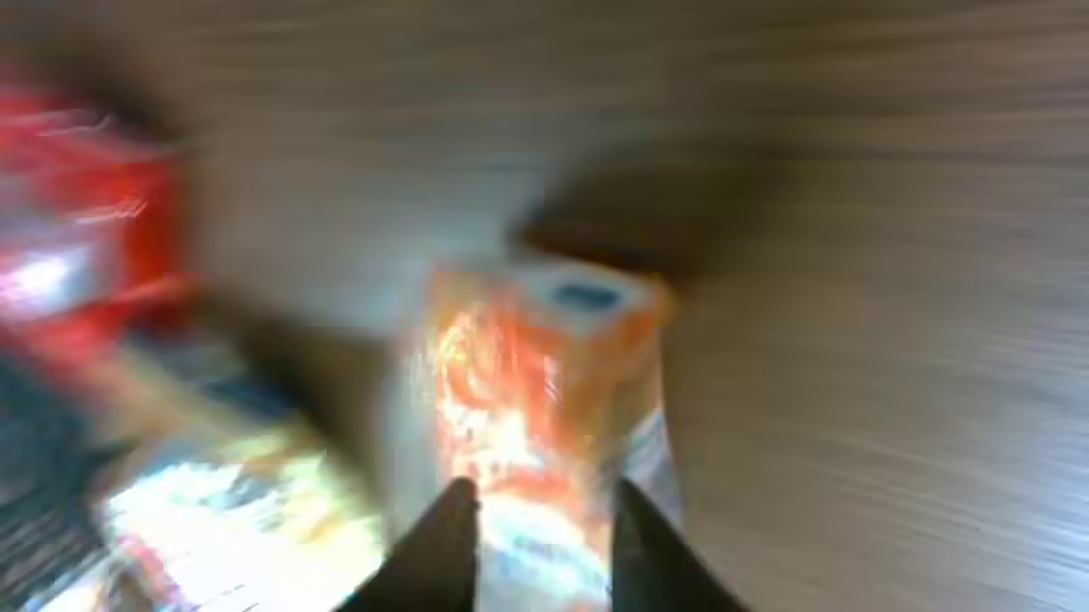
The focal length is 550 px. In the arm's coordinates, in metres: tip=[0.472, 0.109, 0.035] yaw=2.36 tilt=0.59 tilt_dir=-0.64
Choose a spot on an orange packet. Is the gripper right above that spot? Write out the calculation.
Orange packet: at (536, 374)
Spot straight below the gripper: (557, 484)
Error right in the image ≈ -0.008 m
Error up in the image ≈ 0.018 m
Image right, in the arm's axes = (cos(yaw), sin(yaw)) = (cos(2.36), sin(2.36)) = (-0.710, 0.704)
Image up, in the arm's axes = (-sin(yaw), cos(yaw)) = (-0.704, -0.710)
Move = error right · image right + error up · image up = -0.008 · (-0.710, 0.704) + 0.018 · (-0.704, -0.710) = (-0.007, -0.018) m
Target = tip + move = (0.472, 0.109) + (-0.007, -0.018) = (0.465, 0.091) m
Length of the move = √((-0.007)² + (-0.018)²) = 0.019 m
Lined up (within 0.02 m)? 0.019 < 0.02, so yes
